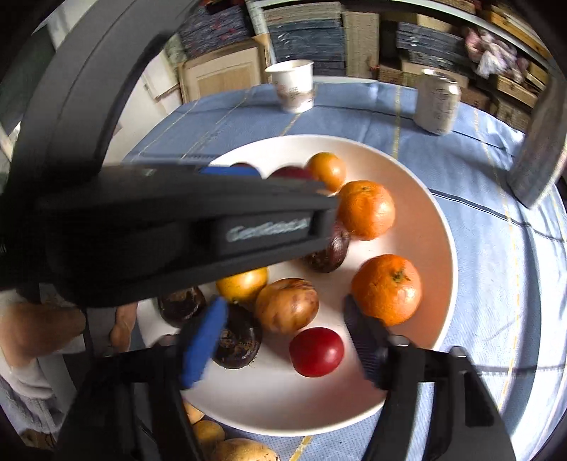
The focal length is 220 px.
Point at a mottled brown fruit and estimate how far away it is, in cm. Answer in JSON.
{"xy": [287, 304], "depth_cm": 11.5}
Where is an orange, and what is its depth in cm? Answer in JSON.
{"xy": [386, 289], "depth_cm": 10.9}
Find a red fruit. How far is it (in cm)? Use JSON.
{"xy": [316, 350], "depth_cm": 10.7}
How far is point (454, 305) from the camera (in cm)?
10.0
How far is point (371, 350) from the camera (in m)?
0.07
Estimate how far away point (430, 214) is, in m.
0.14
